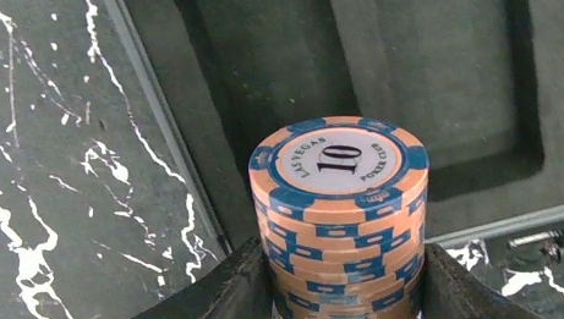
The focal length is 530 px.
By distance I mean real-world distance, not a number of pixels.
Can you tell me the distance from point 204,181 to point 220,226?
1.6 cm

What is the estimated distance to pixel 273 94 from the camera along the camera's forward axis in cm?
17.7

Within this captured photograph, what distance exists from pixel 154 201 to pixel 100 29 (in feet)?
0.231

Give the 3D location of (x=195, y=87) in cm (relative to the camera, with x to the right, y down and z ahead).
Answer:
(-2.4, -2.0, 15.4)

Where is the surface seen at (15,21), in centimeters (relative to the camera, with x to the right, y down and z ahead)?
(-9.3, -4.8, 20.2)

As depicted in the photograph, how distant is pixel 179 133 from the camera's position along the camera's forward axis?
15.9 centimetres

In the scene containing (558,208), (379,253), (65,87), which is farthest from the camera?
(65,87)

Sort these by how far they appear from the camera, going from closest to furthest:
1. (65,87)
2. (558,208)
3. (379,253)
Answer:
1. (379,253)
2. (558,208)
3. (65,87)

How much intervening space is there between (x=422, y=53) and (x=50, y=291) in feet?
0.642

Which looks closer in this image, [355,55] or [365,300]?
[365,300]

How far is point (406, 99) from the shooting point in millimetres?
173

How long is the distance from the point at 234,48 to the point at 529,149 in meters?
0.102

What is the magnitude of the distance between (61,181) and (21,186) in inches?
0.65

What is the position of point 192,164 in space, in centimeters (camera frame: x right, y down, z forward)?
(-2.6, 0.2, 16.2)

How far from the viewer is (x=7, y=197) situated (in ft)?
0.761

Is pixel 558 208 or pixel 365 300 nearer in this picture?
pixel 365 300

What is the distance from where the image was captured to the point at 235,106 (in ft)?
0.579

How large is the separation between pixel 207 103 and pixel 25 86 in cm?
9.3

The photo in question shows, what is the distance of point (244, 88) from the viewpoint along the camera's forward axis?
177 millimetres

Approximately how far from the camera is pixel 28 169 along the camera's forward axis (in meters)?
0.226

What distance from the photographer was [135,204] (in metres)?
0.231

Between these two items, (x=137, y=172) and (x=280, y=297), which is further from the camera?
(x=137, y=172)

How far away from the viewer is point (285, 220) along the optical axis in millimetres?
107
